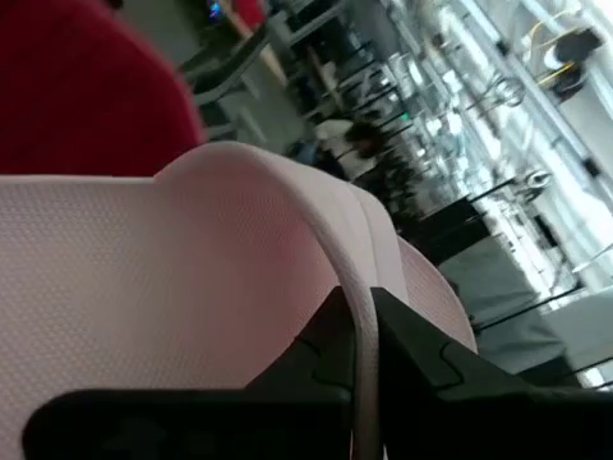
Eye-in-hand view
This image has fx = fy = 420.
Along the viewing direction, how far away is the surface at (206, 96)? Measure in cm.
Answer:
Around 202.6 centimeters.
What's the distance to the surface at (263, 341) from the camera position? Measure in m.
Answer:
Its depth is about 0.132 meters.
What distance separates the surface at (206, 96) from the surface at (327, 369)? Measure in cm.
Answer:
213.2 centimeters
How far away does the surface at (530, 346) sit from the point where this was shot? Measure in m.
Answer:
3.743 meters.
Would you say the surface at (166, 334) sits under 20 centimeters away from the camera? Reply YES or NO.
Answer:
YES.
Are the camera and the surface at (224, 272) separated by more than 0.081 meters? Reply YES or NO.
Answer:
YES.
